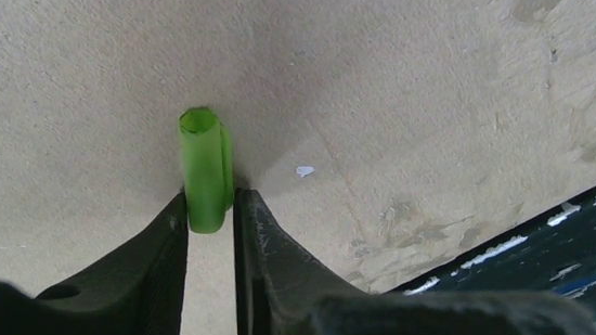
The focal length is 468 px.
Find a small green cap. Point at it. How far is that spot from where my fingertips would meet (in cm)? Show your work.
Where the fingertips would meet: at (219, 200), depth: about 14.8 cm
Small green cap: at (206, 166), depth: about 12.9 cm
Forward = object depth - fingertip depth = 12.9 - 14.8 = -1.9 cm
Right of the fingertips: about -0.3 cm
Down from the fingertips: about -1.3 cm
Distance = sqrt(forward^2 + right^2 + down^2) = sqrt((-1.9)^2 + (-0.3)^2 + (-1.3)^2) = 2.3 cm
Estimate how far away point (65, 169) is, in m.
0.134
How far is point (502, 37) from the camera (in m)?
0.125
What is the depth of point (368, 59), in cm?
12.4
